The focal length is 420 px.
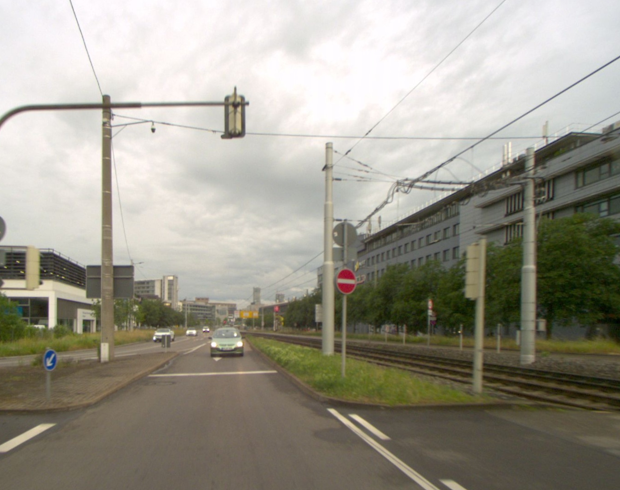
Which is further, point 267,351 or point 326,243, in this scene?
point 267,351

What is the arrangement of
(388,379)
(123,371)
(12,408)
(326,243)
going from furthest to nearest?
(326,243) > (123,371) > (388,379) > (12,408)

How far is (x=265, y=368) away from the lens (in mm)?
15604

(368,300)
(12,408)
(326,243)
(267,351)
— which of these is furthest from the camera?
(368,300)

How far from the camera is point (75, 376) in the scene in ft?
38.9

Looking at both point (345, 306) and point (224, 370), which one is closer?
point (224, 370)

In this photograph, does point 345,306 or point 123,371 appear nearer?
point 123,371

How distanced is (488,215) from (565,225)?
2513cm

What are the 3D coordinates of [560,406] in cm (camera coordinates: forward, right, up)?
(1028, 543, -371)

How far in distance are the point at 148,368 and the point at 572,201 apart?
48.5m

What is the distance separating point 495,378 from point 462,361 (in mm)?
6485

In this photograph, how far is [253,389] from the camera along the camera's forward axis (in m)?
10.3

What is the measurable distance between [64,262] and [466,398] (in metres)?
68.2

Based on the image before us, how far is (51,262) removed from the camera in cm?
5421

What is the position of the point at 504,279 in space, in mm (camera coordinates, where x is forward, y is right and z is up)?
(38401, 15099, -3232)

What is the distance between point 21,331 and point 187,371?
26654 mm

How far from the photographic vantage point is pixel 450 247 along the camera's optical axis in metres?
73.5

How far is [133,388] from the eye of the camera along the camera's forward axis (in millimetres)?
10462

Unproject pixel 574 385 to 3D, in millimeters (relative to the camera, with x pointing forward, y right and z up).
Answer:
(14582, 7984, -4535)

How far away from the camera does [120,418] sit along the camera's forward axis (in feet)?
21.8

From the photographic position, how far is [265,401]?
27.9 ft

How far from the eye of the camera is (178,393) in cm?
948

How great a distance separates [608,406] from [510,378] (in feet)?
18.0
